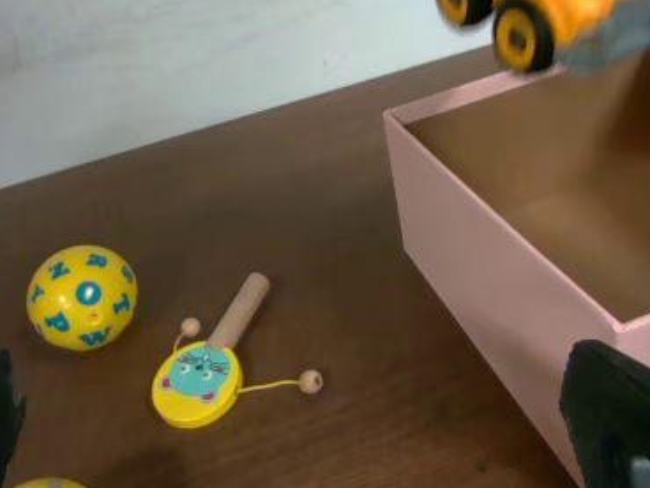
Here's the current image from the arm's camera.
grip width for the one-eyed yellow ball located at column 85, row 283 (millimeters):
61
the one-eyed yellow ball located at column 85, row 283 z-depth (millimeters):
331
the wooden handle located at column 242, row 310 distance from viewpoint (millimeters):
346
